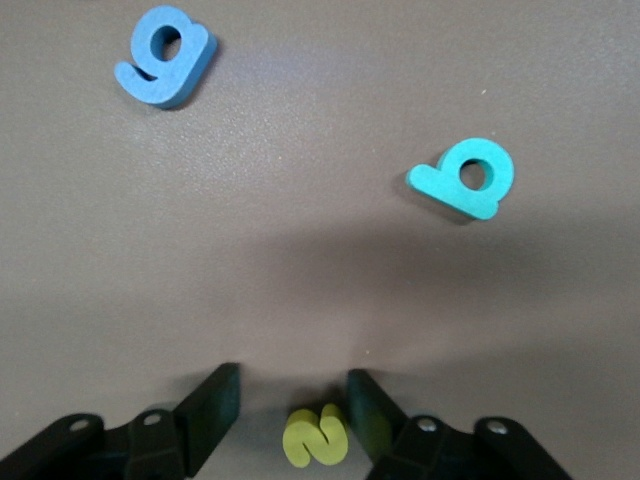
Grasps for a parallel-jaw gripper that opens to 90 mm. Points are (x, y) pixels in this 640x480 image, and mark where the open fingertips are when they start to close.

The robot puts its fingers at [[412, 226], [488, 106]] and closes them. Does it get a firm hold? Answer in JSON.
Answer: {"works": true}

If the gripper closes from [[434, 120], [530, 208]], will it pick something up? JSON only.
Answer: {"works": true}

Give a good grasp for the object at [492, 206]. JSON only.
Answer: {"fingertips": [[426, 232], [492, 109]]}

